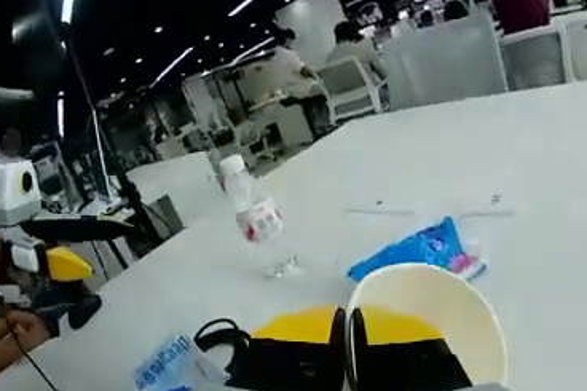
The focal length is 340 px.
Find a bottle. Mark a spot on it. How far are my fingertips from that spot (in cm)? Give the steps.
Where the fingertips would meet: at (366, 295), depth ≈ 12.8 cm
Bottle: at (257, 217), depth ≈ 44.6 cm
Forward = object depth - fingertip depth = 44.6 - 12.8 = 31.8 cm
Right of the fingertips ≈ -12.1 cm
Down from the fingertips ≈ 2.7 cm
Straight-line distance = √(forward² + right² + down²) = √(31.8² + (-12.1)² + 2.7²) = 34.1 cm
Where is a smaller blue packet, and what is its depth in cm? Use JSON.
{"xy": [434, 246], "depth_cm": 33.5}
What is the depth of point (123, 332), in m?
0.435
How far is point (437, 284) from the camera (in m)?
0.140
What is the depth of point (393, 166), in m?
0.615
